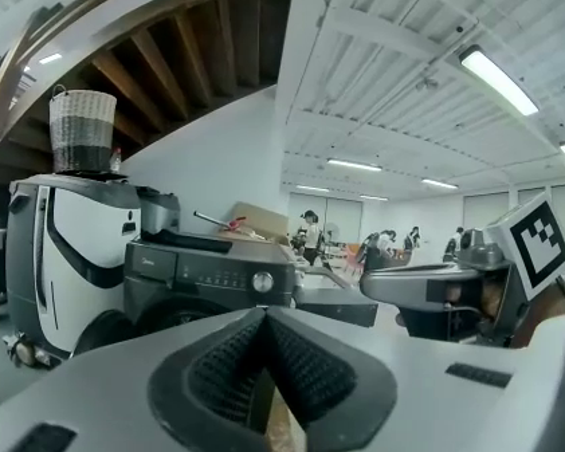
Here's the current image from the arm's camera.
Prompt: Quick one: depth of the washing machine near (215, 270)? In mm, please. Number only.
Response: 622

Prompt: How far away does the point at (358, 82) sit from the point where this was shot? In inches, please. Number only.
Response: 76.6

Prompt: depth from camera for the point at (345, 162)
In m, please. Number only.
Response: 4.382

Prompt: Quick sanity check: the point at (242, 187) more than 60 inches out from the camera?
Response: yep

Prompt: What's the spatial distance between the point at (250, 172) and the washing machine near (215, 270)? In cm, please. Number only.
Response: 161.6

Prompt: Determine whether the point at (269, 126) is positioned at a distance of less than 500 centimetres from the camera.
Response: yep

